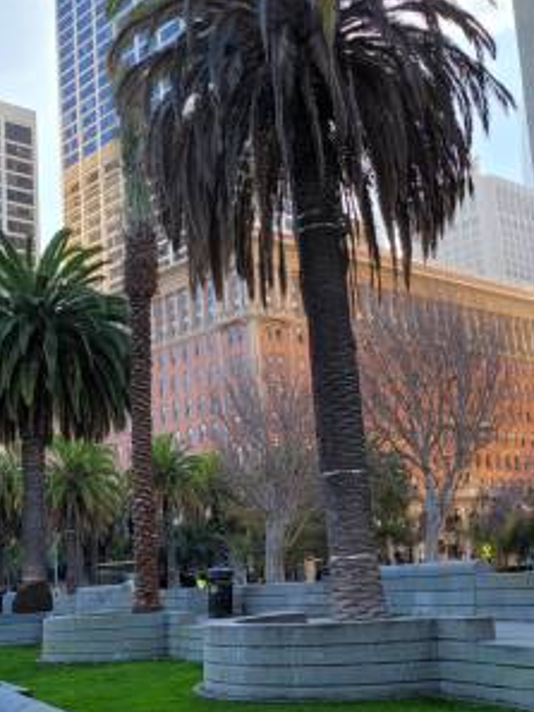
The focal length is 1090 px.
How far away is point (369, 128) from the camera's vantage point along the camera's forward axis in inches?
554

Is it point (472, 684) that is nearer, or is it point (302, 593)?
point (472, 684)

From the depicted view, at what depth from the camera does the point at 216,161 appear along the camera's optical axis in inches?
546

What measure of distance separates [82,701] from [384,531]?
56650mm

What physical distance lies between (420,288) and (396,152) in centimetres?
5337

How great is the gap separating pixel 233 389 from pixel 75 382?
78.4 feet

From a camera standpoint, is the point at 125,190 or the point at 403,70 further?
the point at 125,190

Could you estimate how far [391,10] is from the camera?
47.4 feet

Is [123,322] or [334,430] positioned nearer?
[334,430]

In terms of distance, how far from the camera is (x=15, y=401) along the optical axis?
97.5 ft

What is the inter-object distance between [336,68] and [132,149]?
8.30 metres

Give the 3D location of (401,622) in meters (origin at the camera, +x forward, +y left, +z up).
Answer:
(11.81, -1.44, -2.86)

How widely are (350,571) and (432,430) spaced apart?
24.7 meters

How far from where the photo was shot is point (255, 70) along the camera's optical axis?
13.9 m

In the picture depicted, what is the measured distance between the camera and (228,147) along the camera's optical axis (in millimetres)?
13848

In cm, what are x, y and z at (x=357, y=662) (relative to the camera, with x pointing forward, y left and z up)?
(1161, -96, -325)

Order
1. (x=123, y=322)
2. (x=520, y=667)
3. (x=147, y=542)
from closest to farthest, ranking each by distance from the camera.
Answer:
(x=520, y=667), (x=147, y=542), (x=123, y=322)

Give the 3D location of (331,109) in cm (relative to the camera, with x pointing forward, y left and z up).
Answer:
(1417, -83, 319)

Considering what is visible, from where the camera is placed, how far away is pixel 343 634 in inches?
461

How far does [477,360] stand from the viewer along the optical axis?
123 ft

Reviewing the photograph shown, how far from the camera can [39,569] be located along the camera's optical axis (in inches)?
1190

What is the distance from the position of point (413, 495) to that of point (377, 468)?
40.9 feet

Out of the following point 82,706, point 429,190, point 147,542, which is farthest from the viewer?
point 147,542
